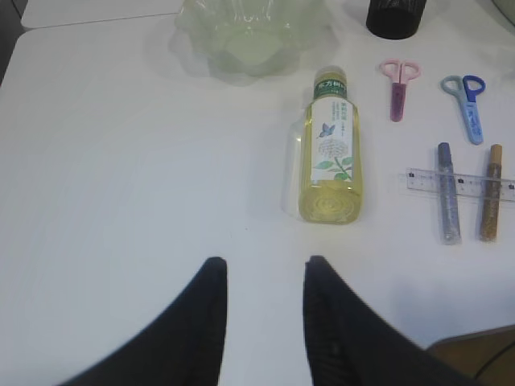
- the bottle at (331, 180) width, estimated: 2.2 in
